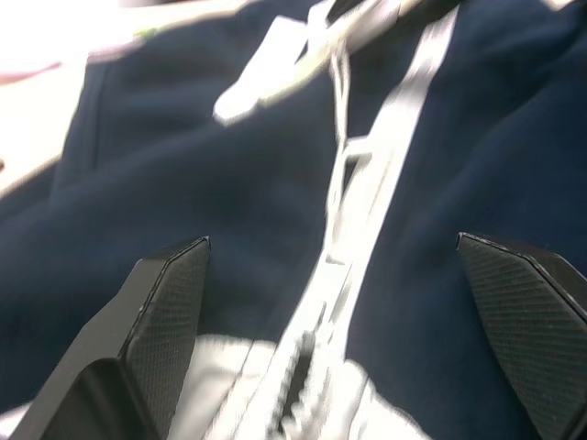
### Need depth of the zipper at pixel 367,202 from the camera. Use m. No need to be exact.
I'd say 0.12 metres.

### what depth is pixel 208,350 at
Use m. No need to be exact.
Maybe 0.09 metres.

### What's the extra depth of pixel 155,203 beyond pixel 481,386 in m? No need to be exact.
0.02 metres farther.

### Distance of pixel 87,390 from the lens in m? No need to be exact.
Somewhere near 0.06 metres.

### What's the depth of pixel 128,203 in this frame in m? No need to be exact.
I'd say 0.11 metres.

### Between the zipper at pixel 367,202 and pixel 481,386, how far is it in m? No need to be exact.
~0.06 metres

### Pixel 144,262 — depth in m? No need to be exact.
About 0.08 metres.

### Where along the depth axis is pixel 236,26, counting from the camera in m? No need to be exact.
It's 0.19 metres away.

